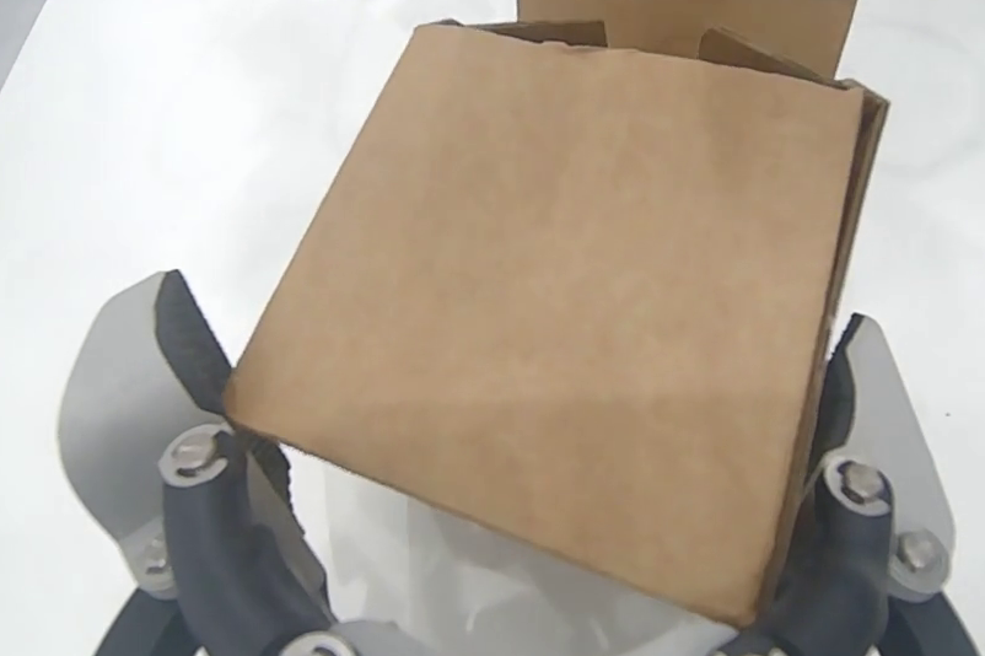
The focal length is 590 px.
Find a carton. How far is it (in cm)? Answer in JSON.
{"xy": [555, 304], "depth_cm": 8.5}
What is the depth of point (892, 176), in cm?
18.3
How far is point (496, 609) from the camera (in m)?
0.139
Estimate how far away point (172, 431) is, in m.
0.080
